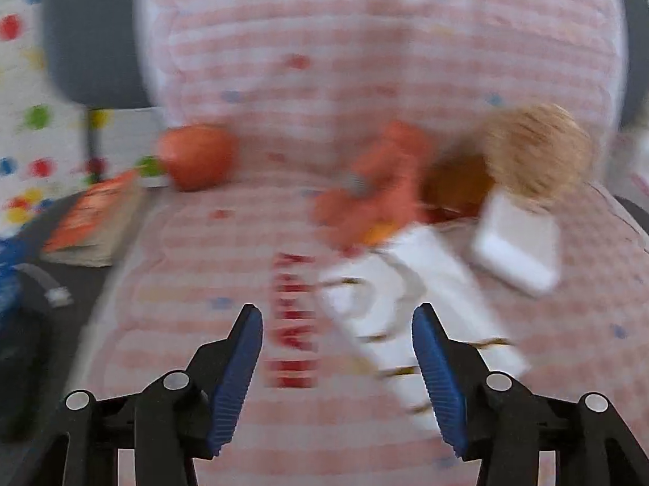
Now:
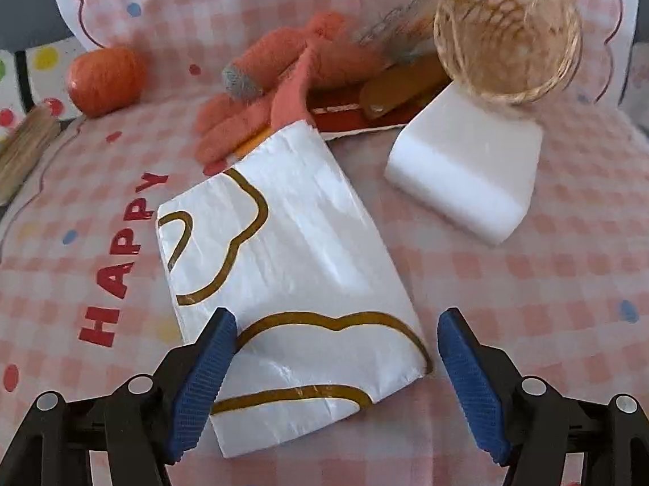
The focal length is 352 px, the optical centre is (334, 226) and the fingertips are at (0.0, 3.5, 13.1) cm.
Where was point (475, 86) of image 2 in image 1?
[518, 194]
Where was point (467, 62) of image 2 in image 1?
[511, 175]
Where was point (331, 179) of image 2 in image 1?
[450, 263]
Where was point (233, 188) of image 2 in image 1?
[388, 267]
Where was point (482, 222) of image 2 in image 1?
[531, 284]
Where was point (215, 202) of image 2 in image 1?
[380, 280]
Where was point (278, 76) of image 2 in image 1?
[386, 183]
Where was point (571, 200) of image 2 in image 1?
[577, 264]
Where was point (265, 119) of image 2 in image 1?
[378, 215]
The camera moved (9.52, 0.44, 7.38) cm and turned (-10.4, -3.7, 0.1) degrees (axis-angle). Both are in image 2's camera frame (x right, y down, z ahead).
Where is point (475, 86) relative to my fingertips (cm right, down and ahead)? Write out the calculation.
In image 1: (518, 194)
Lens distortion: too large to triangulate
Estimated depth ≈ 18.5 cm
Right of the camera ≈ 8.3 cm
Down from the camera ≈ -8.3 cm
Offset = (right, down, depth) - fingertips = (8.3, -8.3, 18.5) - (0.0, 3.5, 13.1) = (8.3, -11.8, 5.4) cm
Between the fingers? no
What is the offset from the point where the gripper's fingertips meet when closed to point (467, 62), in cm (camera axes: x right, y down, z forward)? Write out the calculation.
In image 1: (511, 175)
Lens distortion: too large to triangulate
Estimated depth ≈ 18.6 cm
Right of the camera ≈ 8.0 cm
Down from the camera ≈ -9.9 cm
Offset = (right, down, depth) - fingertips = (8.0, -9.9, 18.6) - (0.0, 3.5, 13.1) = (8.0, -13.4, 5.5) cm
Between the fingers? no
